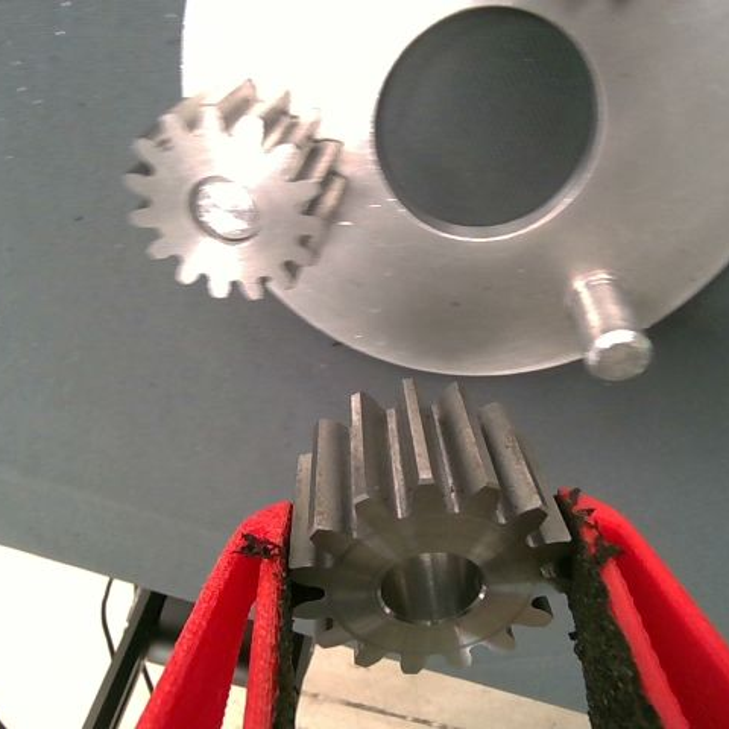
(1) In a photo editor, should I drag the larger gear at <427, 535> right or left to bring it horizontally closer to the smaller gear at <236, 178>?
Solution: left
(2) If crop_x is updated from the smaller gear at <236, 178>'s center x to the larger gear at <427, 535>'s center x, does the crop move toward the right or left?
Solution: right
